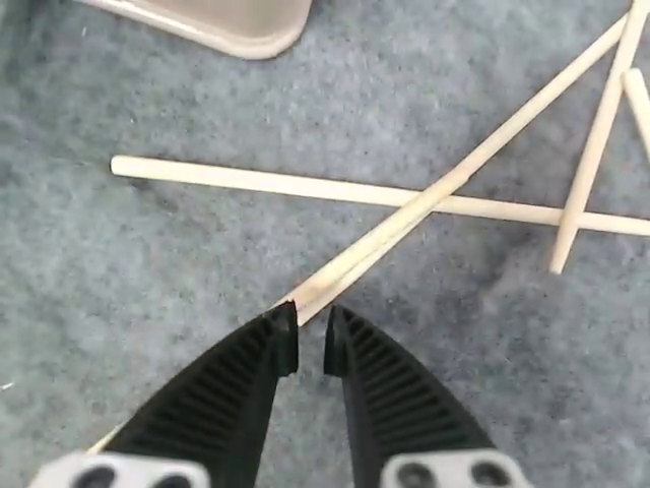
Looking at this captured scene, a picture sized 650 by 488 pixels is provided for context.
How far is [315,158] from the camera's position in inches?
5.94

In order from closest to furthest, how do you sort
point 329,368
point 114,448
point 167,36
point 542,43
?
point 114,448, point 329,368, point 167,36, point 542,43

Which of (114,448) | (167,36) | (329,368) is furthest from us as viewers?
(167,36)

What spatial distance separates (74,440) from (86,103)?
101 millimetres

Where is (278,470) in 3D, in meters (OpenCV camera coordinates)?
(-0.018, 0.070, 0.143)

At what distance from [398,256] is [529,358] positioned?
0.06 m

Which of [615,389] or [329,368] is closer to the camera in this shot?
[329,368]

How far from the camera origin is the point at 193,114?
0.475 ft

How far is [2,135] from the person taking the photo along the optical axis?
0.14 m

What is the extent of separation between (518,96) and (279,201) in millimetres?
92

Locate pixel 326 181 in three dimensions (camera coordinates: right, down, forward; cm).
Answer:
(-0.3, -2.0, 14.9)

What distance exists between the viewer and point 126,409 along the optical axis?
0.14m

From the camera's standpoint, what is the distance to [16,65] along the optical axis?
137 mm

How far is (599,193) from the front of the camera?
0.17m

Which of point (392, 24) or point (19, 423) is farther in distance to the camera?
point (392, 24)

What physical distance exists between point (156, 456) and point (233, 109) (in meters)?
0.10

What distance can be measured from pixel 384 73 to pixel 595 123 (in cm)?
7.8

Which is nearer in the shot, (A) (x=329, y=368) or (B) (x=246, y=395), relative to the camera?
(B) (x=246, y=395)

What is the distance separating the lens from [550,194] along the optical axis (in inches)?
6.43

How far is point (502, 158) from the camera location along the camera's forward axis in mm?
161

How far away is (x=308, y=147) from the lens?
0.15 m

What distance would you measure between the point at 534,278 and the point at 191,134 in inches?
4.90

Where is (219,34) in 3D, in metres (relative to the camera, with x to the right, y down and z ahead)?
(-0.037, -0.067, 0.146)
